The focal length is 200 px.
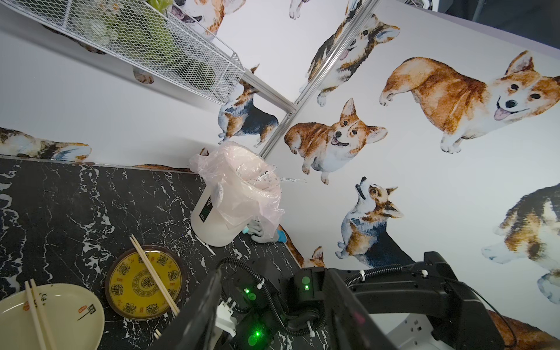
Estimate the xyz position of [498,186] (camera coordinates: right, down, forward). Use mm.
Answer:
(614, 40, 533)

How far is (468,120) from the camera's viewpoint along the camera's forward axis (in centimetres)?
58.5

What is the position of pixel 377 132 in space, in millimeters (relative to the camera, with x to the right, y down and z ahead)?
(385, -134, 729)

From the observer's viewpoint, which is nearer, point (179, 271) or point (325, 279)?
point (325, 279)

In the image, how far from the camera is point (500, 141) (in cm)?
54.0

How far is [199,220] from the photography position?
565 millimetres

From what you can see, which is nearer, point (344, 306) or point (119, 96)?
point (344, 306)

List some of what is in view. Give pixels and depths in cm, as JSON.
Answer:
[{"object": "packaging", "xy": [292, 181], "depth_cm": 90.8}]

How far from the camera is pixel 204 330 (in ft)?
0.212

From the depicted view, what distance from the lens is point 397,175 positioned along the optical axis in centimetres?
67.8

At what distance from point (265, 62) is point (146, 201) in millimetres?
566

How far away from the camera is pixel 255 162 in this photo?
629 millimetres

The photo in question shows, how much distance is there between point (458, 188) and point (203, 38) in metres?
0.832

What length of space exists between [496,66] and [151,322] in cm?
105.0

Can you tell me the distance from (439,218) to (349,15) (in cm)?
75.5

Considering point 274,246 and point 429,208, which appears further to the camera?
point 274,246

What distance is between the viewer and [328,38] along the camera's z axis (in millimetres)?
776

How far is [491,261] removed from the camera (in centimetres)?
52.6
